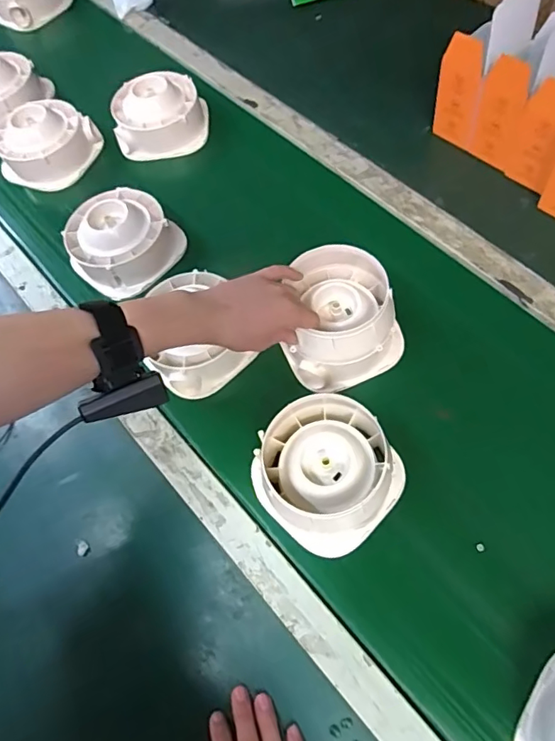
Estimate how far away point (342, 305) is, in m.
0.514
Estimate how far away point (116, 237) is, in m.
0.626
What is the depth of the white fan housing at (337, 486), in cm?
49.3
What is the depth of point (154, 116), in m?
0.729
